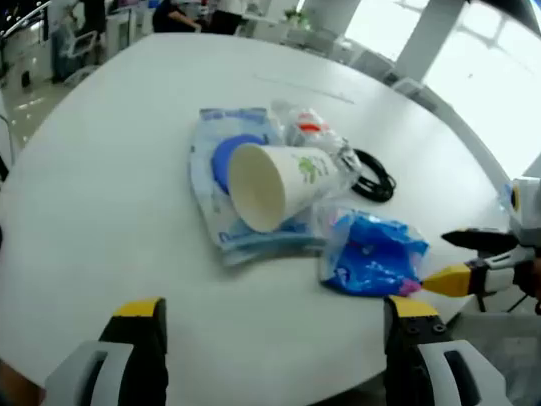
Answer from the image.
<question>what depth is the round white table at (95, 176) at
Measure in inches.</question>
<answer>Its depth is about 7.0 inches.</answer>
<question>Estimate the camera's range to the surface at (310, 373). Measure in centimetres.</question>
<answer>The camera is 13.0 centimetres from the surface at (310, 373).</answer>
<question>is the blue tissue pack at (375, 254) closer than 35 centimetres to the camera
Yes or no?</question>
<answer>Yes.</answer>
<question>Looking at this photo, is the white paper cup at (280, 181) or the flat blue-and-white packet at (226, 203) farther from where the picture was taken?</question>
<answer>That's the flat blue-and-white packet.</answer>
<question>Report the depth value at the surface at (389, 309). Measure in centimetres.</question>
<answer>The surface at (389, 309) sits about 9.1 centimetres away.</answer>
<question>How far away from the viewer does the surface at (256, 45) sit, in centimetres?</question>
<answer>Close to 69.7 centimetres.</answer>
